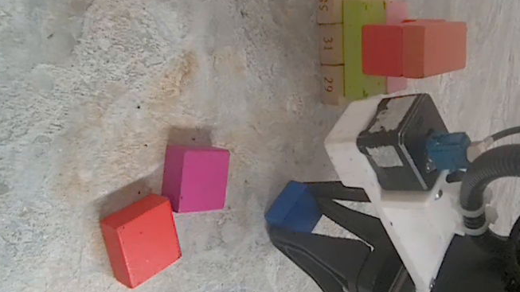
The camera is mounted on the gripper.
The magenta cube seen at (193,166) is approximately 32 mm in width.
The distance of the magenta cube seen at (193,166) from the red cube seen at (140,229) is about 38 mm.
From the lens, the red cube seen at (140,229) is about 248 mm away.
